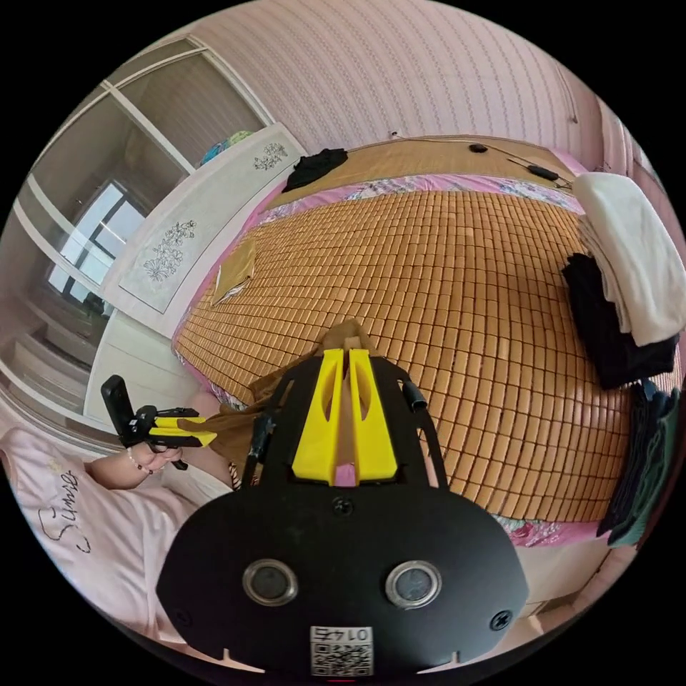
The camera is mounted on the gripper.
From the viewpoint of this photo, the spot at pixel (470, 310) is 13in away.
From the viewpoint of this photo, the spot at pixel (453, 214) is 17in away.
From the viewpoint of this photo, the spot at pixel (390, 312) is 15in away.
From the viewpoint of this photo, the spot at pixel (354, 312) is 16in away.
From the viewpoint of this photo, the spot at pixel (499, 327) is 11in away.
From the viewpoint of this photo, the spot at pixel (463, 207) is 17in away.
The spot at pixel (236, 191) has a depth from the camera of 38in.
